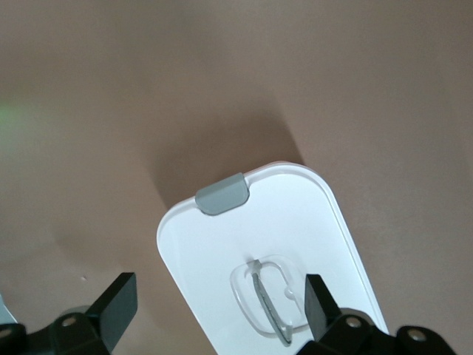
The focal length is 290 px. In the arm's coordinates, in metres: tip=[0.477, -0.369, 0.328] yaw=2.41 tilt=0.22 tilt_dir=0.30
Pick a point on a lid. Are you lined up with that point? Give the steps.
Lid: pixel (239, 259)
Spot straight below the gripper: (246, 193)
Gap right in the picture: about -0.011 m
Gap up in the picture: about -0.090 m
Picture right, in the arm's axes = (cos(yaw), sin(yaw)) = (cos(2.41), sin(2.41)) = (-0.744, 0.668)
Picture up, in the arm's axes = (-sin(yaw), cos(yaw)) = (-0.668, -0.744)
Move = gap right * picture right + gap up * picture up = -0.011 * (-0.744, 0.668) + (-0.090) * (-0.668, -0.744) = (0.068, 0.060) m
Goal = tip + move = (0.477, -0.369) + (0.068, 0.060) = (0.545, -0.309) m
Distance to move = sqrt(0.068^2 + 0.060^2) = 0.091 m
Lined up (within 0.02 m)? 0.091 >= 0.02, so no
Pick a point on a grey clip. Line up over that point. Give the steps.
Grey clip: pixel (227, 194)
Spot straight below the gripper: (246, 193)
Gap right in the picture: about -0.023 m
Gap up in the picture: about 0.000 m
Picture right, in the arm's axes = (cos(yaw), sin(yaw)) = (cos(2.41), sin(2.41)) = (-0.744, 0.668)
Picture up, in the arm's axes = (-sin(yaw), cos(yaw)) = (-0.668, -0.744)
Move = gap right * picture right + gap up * picture up = -0.023 * (-0.744, 0.668) + 0.000 * (-0.668, -0.744) = (0.017, -0.015) m
Goal = tip + move = (0.477, -0.369) + (0.017, -0.015) = (0.494, -0.384) m
Distance to move = sqrt(0.017^2 + (-0.015)^2) = 0.023 m
Already lined up (within 0.02 m)? 0.023 >= 0.02, so no
